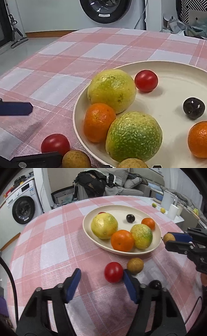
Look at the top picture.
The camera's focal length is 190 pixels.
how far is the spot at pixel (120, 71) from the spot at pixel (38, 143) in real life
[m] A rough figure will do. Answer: 0.14 meters.
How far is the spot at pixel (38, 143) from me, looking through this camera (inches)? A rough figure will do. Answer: 9 inches.
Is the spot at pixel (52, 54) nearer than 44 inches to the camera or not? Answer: Yes.
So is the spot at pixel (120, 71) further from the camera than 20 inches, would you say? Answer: No.
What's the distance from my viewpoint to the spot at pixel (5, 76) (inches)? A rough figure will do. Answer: 17 inches.
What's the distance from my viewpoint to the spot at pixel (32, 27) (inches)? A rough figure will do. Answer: 104 inches.
